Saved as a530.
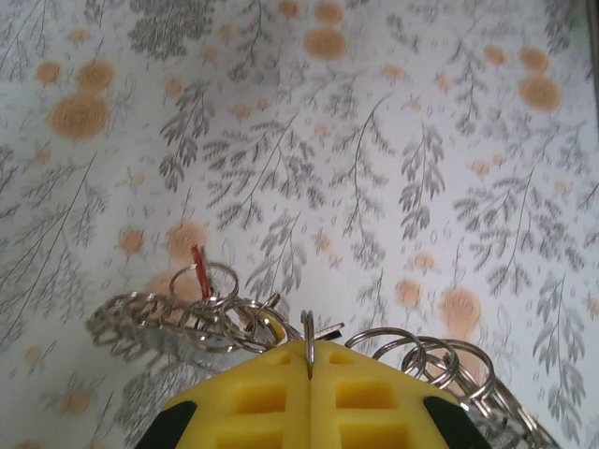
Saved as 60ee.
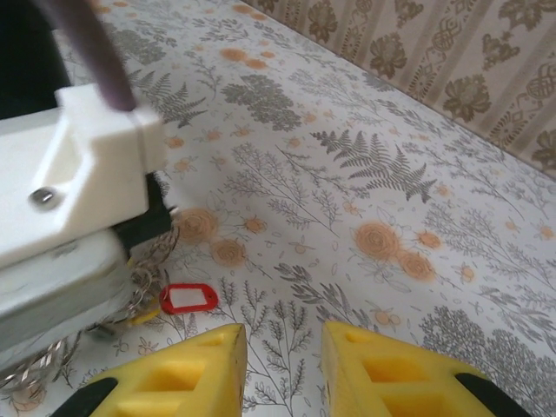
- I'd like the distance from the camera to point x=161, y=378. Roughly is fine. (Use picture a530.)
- 0.23 metres
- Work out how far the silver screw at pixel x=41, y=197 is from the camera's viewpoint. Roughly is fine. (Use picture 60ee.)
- 0.08 metres
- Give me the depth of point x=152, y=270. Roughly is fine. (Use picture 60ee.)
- 0.27 metres
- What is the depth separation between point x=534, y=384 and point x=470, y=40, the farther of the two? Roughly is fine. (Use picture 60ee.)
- 0.20 metres
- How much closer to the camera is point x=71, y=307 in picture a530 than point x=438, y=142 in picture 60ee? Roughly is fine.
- 0.21 metres
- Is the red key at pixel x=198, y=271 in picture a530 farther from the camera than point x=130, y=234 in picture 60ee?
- yes
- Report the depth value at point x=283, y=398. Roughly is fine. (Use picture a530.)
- 0.07 metres
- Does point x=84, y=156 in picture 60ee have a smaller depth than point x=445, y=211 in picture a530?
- yes
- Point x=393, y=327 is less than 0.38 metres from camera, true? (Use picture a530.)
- yes
